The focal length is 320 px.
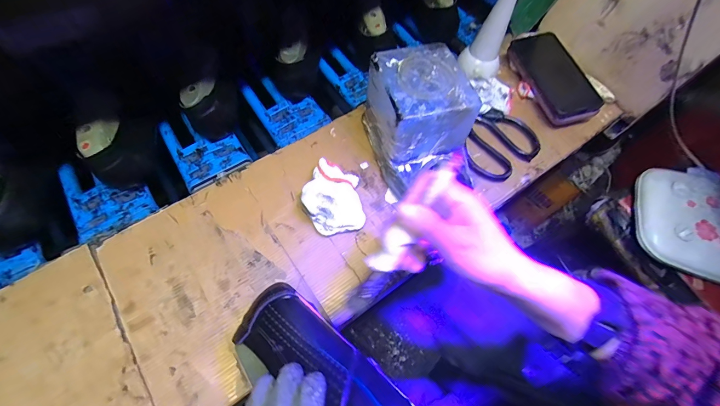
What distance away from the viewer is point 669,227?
594 mm

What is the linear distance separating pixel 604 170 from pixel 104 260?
3.746 ft

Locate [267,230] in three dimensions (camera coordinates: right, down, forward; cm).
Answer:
(-11.4, 3.4, 39.0)

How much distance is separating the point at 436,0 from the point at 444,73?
0.262m

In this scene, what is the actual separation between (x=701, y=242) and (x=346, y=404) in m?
0.713

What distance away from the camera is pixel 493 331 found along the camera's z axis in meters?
0.461

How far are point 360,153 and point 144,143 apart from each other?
0.469 metres

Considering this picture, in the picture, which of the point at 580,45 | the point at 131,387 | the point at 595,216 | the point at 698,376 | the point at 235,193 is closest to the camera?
the point at 698,376

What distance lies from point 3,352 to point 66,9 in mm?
544

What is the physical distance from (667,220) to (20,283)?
984 mm

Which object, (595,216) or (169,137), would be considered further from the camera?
(595,216)

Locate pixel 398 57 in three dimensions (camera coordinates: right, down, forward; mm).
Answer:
(45, -170, 372)

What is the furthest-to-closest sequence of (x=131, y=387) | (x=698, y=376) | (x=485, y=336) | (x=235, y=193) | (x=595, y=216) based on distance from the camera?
(x=595, y=216) → (x=485, y=336) → (x=235, y=193) → (x=131, y=387) → (x=698, y=376)

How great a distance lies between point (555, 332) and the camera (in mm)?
278

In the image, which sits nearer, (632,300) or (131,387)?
(632,300)

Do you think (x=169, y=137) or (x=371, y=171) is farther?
(x=169, y=137)

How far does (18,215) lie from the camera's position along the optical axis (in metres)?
0.378

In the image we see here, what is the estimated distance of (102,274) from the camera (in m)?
0.360

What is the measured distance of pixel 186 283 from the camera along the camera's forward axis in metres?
0.361

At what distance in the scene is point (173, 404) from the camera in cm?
30.6

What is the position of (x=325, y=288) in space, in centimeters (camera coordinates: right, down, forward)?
(-3.9, 9.8, 36.3)

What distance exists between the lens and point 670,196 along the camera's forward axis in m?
0.612

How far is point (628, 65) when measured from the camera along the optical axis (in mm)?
475
